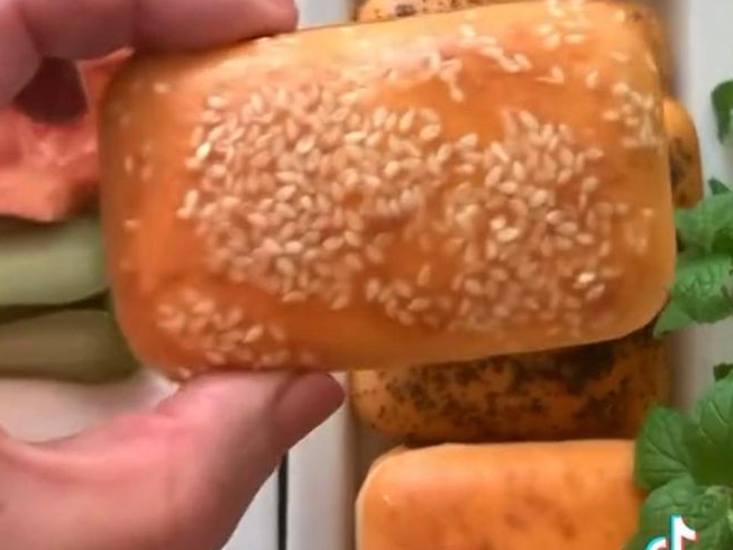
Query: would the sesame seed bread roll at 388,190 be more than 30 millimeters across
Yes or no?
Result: Yes
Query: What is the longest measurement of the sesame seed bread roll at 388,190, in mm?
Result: Best guess, 99 millimeters.
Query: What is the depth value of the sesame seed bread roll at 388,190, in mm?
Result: 400 millimeters, roughly.
